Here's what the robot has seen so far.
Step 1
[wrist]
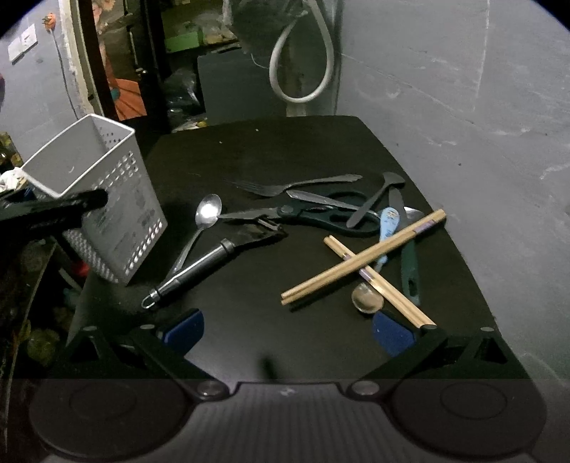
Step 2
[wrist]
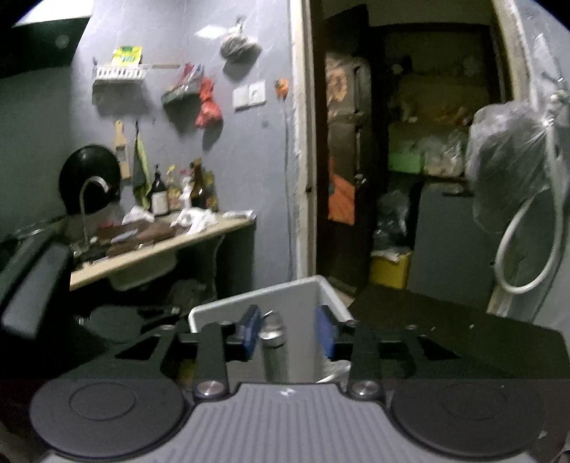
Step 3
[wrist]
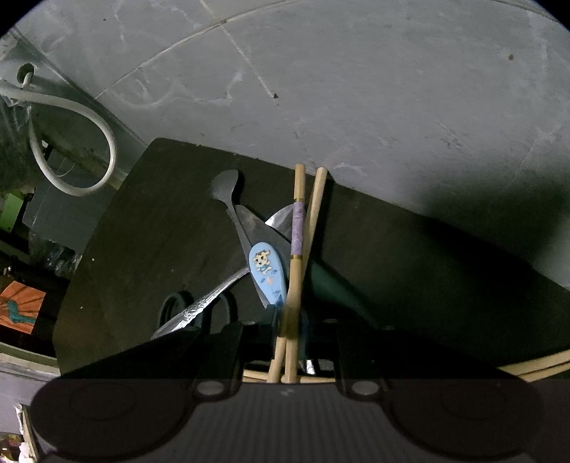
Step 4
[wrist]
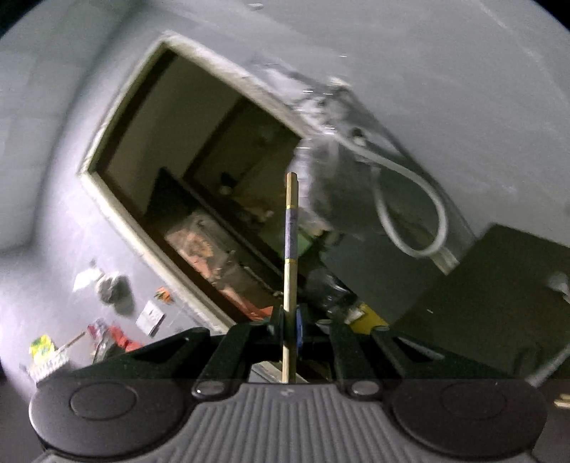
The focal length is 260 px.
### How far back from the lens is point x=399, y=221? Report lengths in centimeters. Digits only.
73.3

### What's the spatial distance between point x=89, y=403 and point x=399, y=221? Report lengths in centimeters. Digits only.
79.9

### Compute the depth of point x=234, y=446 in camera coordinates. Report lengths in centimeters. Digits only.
3.6

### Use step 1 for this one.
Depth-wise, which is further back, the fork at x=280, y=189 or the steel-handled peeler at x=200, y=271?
fork

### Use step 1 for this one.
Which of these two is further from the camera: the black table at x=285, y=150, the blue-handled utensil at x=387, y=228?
black table

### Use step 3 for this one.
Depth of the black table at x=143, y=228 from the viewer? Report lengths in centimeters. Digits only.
31.0

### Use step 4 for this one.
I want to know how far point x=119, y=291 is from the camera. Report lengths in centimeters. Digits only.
99.7

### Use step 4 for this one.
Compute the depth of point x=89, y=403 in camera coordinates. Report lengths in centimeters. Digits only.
3.8

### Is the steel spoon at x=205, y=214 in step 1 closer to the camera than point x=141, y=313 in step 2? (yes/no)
no

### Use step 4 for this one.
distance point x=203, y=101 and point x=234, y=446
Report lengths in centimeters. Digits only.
228.3

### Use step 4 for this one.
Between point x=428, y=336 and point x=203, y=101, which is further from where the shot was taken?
point x=203, y=101

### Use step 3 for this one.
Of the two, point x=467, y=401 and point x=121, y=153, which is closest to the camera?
point x=467, y=401

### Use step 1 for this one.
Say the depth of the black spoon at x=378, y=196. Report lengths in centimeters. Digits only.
30.5

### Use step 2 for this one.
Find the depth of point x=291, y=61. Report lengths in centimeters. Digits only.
77.9

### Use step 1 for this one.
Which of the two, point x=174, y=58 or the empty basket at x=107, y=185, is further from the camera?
point x=174, y=58

